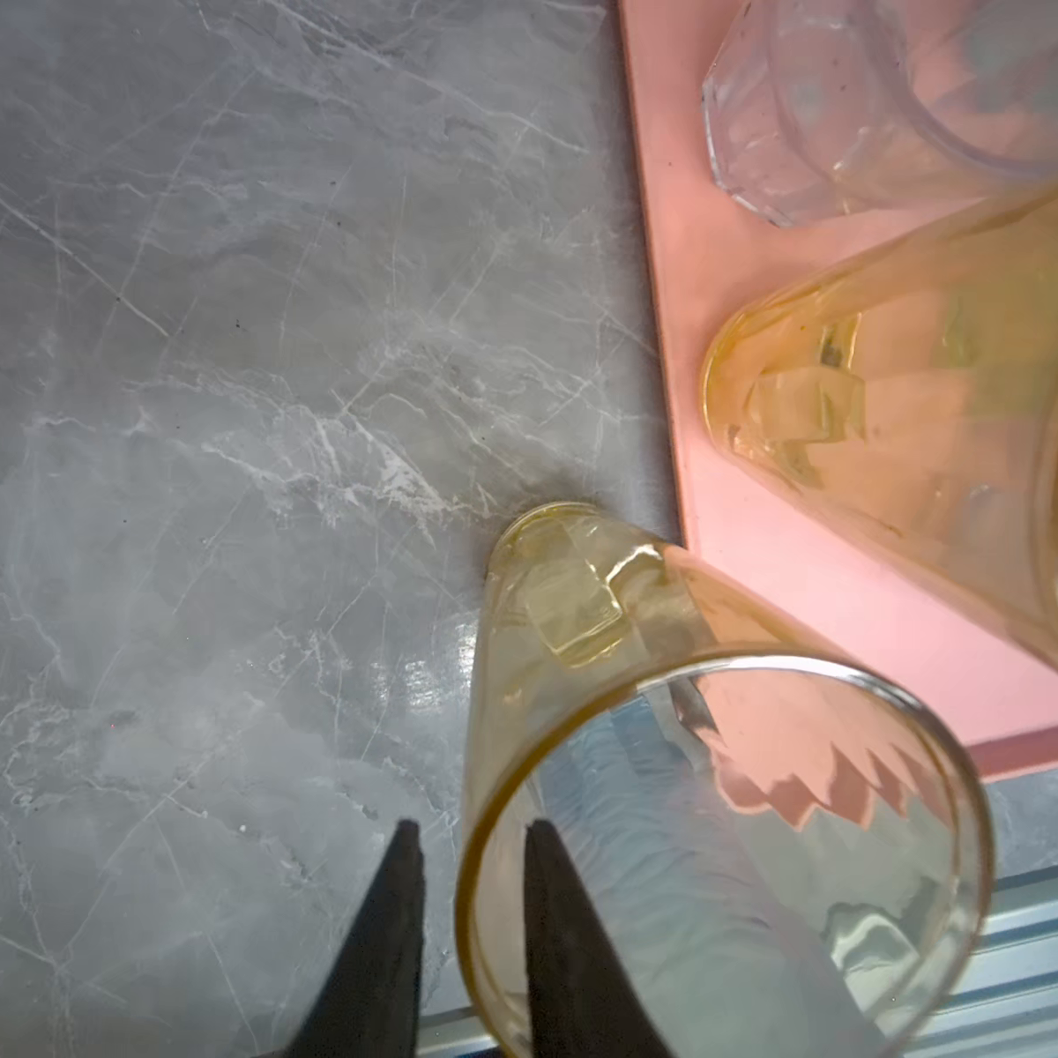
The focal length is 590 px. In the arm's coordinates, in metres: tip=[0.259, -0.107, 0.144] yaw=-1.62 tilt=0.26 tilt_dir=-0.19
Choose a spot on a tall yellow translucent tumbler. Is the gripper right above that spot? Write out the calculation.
Tall yellow translucent tumbler: at (1046, 394)
Going straight down, the gripper lands at: (479, 855)
Error right in the image ≈ 0.069 m
Error up in the image ≈ 0.068 m
Image right, in the arm's axes = (cos(yaw), sin(yaw)) = (cos(-1.62), sin(-1.62)) = (-0.049, -0.999)
Image up, in the arm's axes = (-sin(yaw), cos(yaw)) = (0.999, -0.049)
Move = error right · image right + error up · image up = 0.069 · (-0.049, -0.999) + 0.068 · (0.999, -0.049) = (0.065, -0.072) m
Target = tip + move = (0.259, -0.107) + (0.065, -0.072) = (0.324, -0.179) m
Distance to move = √(0.065² + (-0.072)²) = 0.097 m
Lined up (within 0.02 m)? 0.097 ≥ 0.02, so no
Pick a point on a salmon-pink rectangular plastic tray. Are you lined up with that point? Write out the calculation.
Salmon-pink rectangular plastic tray: at (723, 258)
Going straight down, the gripper lands at: (479, 855)
Error right in the image ≈ 0.087 m
Error up in the image ≈ 0.107 m
Image right, in the arm's axes = (cos(yaw), sin(yaw)) = (cos(-1.62), sin(-1.62)) = (-0.049, -0.999)
Image up, in the arm's axes = (-sin(yaw), cos(yaw)) = (0.999, -0.049)
Move = error right · image right + error up · image up = 0.087 · (-0.049, -0.999) + 0.107 · (0.999, -0.049) = (0.103, -0.092) m
Target = tip + move = (0.259, -0.107) + (0.103, -0.092) = (0.362, -0.199) m
Distance to move = √(0.103² + (-0.092)²) = 0.138 m
Lined up (within 0.02 m)? 0.138 ≥ 0.02, so no
